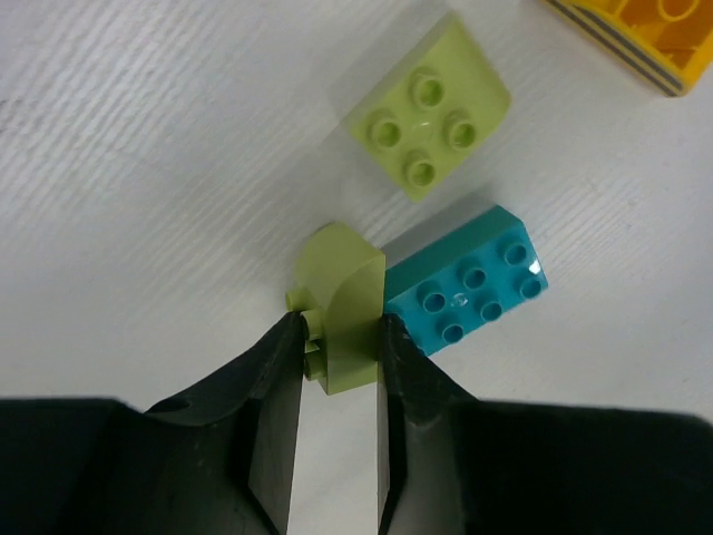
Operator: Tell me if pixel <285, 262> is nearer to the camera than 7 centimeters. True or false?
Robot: False
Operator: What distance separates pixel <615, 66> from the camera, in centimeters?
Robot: About 14.5 centimeters from the camera.
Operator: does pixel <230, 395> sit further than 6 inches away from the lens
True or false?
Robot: False
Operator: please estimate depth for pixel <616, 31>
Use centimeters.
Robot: Pixel <616, 31> sits about 12.3 centimeters away.
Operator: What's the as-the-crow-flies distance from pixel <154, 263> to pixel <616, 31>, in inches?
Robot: My estimate is 6.3 inches.
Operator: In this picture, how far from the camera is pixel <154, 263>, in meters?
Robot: Maybe 0.151 meters.
